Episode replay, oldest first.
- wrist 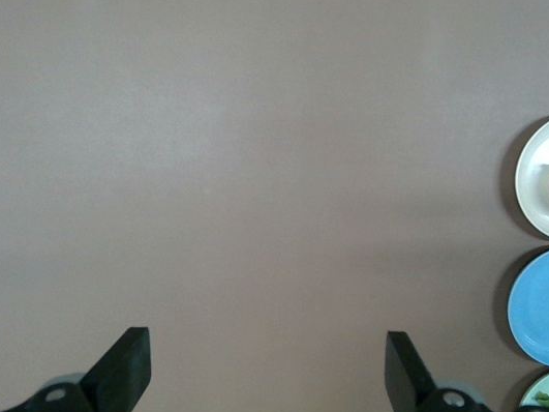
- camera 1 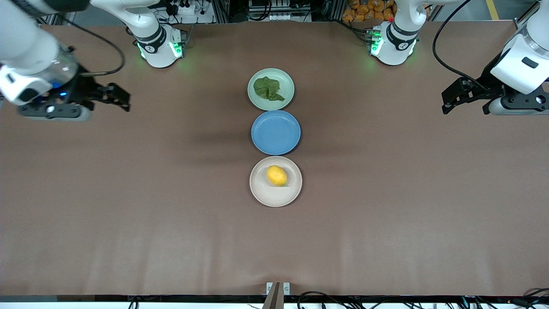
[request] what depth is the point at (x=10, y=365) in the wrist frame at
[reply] about 0.659 meters
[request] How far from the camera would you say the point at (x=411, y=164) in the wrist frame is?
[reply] about 0.606 meters
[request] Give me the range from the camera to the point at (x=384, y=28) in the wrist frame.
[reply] about 0.583 meters
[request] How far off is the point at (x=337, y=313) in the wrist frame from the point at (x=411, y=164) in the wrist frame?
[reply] about 0.261 meters
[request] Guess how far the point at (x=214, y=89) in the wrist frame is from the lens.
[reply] about 0.602 meters
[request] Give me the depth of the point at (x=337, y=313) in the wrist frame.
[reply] about 0.633 meters
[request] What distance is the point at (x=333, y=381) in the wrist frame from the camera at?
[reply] about 0.644 meters
